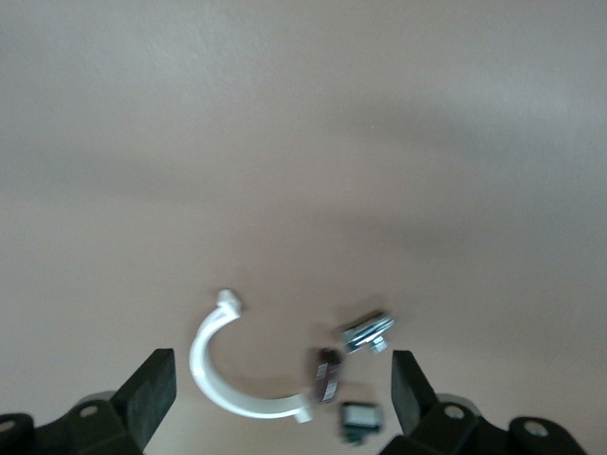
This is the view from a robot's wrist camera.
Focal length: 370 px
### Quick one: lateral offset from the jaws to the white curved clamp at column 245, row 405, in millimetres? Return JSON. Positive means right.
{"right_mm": -67}

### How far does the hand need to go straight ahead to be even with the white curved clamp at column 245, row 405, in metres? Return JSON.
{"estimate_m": 0.281}

